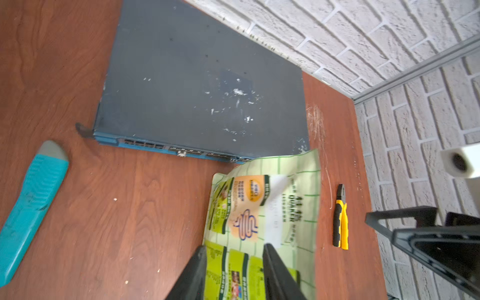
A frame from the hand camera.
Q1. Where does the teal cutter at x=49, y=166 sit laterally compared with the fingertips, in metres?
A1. Best guess: 0.242 m left.

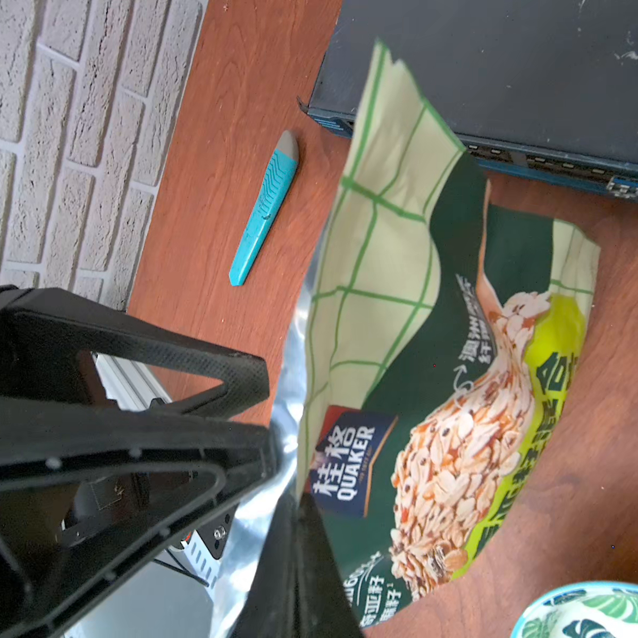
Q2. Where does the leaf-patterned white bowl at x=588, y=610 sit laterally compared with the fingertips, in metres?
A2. Best guess: 0.155 m right.

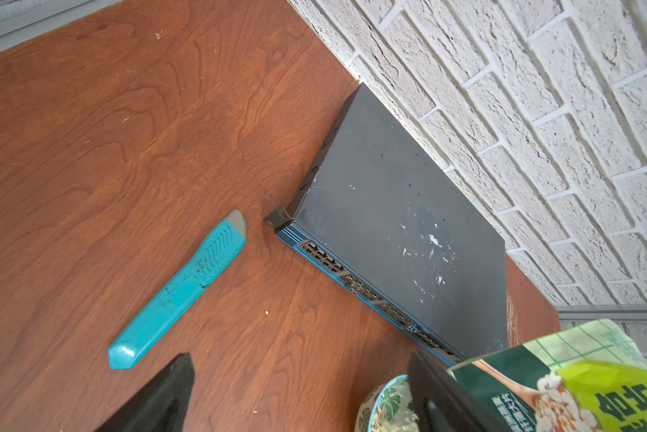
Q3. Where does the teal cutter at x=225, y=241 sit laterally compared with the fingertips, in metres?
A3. Best guess: 0.079 m left.

